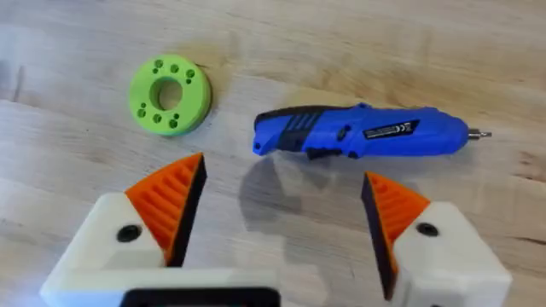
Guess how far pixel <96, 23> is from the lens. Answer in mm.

376 millimetres

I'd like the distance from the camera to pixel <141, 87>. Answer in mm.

343 millimetres

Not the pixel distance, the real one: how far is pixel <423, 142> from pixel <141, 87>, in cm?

29.4 centimetres

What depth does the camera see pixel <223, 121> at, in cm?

34.9 centimetres

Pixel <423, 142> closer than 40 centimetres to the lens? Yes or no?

Yes

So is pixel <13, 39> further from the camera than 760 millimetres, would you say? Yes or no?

No

